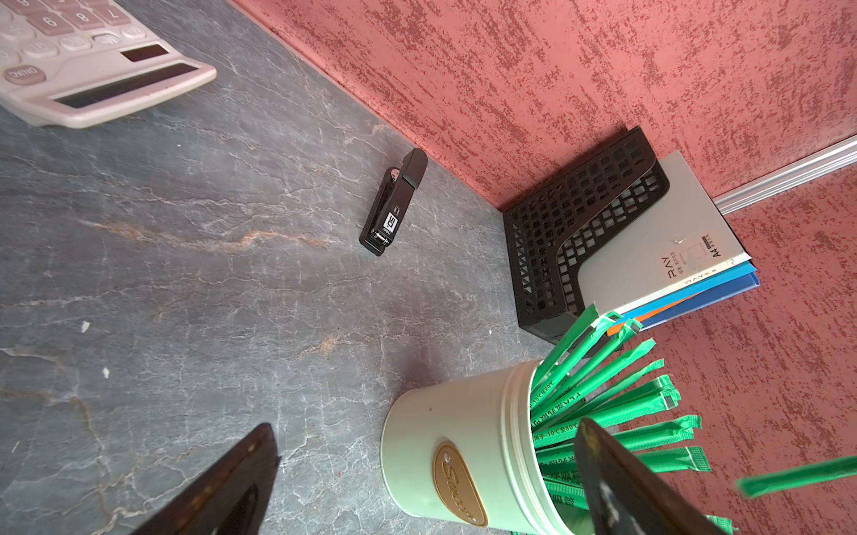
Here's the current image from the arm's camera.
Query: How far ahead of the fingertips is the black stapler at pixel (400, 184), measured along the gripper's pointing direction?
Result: roughly 31.3 cm
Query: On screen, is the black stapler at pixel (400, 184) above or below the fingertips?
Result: above
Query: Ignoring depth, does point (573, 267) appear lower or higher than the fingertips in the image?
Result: higher
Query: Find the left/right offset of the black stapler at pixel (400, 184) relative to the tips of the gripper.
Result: left: 3.1 cm
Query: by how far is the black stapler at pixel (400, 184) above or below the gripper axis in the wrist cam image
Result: up: 0.3 cm
